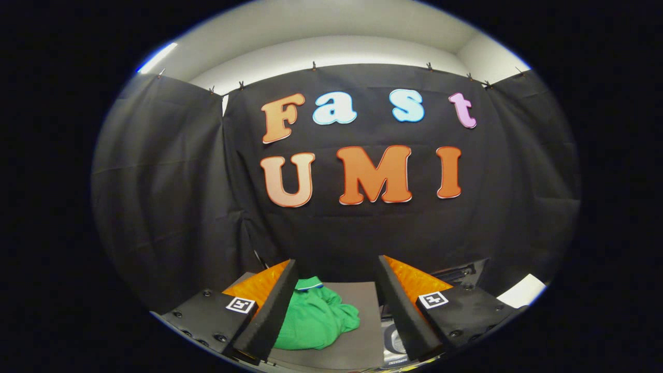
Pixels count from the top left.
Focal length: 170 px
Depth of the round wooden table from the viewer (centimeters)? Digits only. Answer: not in frame
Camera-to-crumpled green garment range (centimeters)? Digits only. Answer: 24.9
